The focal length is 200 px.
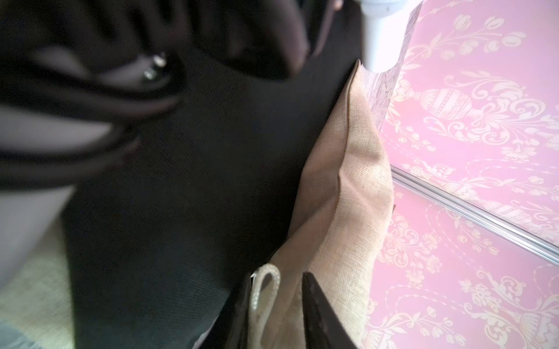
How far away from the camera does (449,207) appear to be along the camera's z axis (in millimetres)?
595

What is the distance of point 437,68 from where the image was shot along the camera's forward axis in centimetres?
52.3

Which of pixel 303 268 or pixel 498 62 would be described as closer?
pixel 303 268

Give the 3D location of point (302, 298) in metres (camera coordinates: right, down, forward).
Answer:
(0.012, 0.058, 0.095)

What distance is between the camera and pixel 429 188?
63.0 cm

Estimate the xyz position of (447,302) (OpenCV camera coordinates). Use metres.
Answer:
(0.476, 0.341, 0.546)

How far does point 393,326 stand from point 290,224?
650mm

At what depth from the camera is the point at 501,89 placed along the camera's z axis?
1.625 ft

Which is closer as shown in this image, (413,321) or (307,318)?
(307,318)

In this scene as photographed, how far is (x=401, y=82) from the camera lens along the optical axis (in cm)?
61.6

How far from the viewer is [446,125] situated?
63.6 centimetres

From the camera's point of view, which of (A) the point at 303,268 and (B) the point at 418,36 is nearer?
(A) the point at 303,268

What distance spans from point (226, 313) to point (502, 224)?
78.6 cm

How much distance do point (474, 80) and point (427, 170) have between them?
256 mm

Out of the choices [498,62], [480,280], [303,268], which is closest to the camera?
[303,268]

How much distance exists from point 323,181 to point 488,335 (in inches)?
27.74

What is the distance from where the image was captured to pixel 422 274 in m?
0.587

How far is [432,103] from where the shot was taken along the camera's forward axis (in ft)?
2.119

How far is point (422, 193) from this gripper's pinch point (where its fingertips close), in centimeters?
71.8

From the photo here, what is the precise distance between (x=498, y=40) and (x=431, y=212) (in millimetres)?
429

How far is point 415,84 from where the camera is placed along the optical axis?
0.599 metres

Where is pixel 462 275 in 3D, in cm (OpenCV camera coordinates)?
(51.6, 27.1, 54.6)

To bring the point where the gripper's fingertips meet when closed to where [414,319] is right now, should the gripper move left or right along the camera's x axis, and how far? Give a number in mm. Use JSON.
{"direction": "right", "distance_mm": 400}

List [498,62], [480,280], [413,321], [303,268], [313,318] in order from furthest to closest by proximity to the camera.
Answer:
[413,321] > [480,280] > [498,62] > [303,268] > [313,318]

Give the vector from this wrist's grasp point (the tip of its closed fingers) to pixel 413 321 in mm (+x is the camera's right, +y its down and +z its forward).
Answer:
(398, 359, 475)

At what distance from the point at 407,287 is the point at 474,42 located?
618 mm

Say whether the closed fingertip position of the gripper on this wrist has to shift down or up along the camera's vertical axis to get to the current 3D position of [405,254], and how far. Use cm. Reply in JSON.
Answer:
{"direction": "down", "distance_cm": 19.5}
